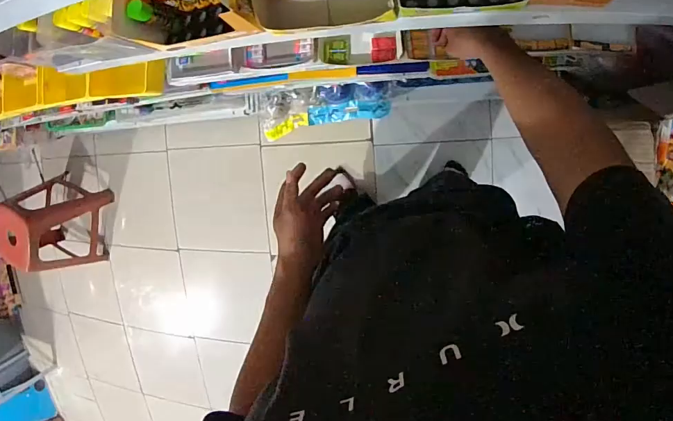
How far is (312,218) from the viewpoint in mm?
614

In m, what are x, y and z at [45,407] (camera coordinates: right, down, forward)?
(-1.792, 1.321, 2.014)

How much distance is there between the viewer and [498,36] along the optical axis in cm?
49.1

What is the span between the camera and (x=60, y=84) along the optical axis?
30.45 inches

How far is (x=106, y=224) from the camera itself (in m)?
1.722

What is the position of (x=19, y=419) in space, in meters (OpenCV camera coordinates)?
(-1.923, 1.387, 1.859)

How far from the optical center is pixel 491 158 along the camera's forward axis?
1338 mm

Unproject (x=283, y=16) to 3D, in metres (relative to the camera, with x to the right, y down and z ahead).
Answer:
(-0.056, -0.196, 0.404)

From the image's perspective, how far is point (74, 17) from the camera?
0.373 metres

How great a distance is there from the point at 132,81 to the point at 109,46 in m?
0.416

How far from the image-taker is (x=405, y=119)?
4.402 ft

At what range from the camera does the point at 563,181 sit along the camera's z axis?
14.04 inches

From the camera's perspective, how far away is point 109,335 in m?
1.848
